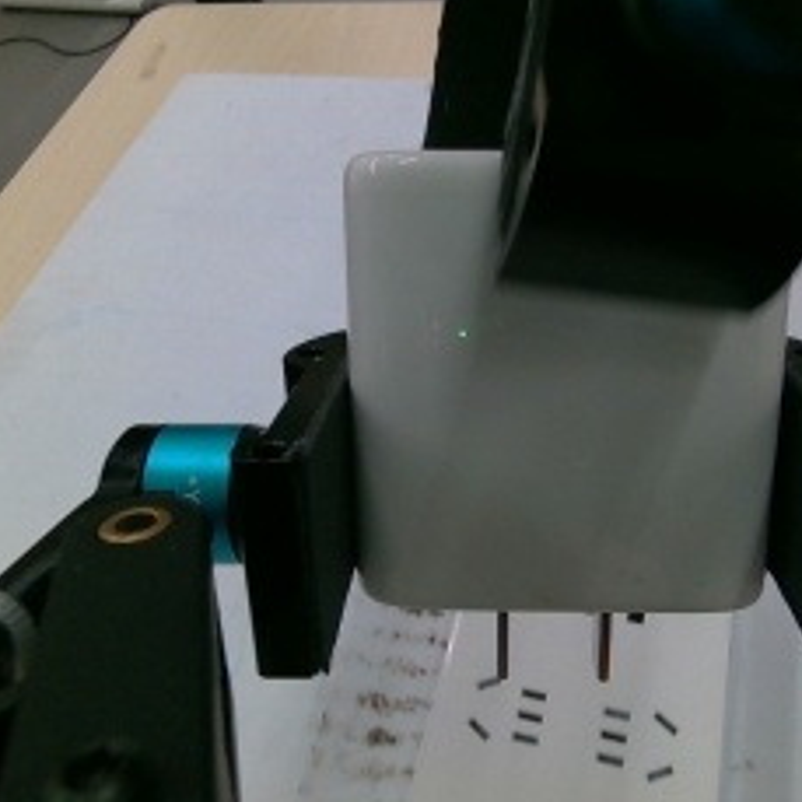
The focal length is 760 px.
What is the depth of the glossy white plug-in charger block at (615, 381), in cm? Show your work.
Actual size ≈ 4.8 cm
Opposite edges: (351, 381), (779, 381)
Apparent size = 779 - 351 = 428 px
Depth = focal length × actual size / apparent size = 760 × 4.8 / 428 = 8.5 cm
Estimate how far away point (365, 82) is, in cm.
46.5
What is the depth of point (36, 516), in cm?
32.5
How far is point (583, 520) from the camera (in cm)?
8.8
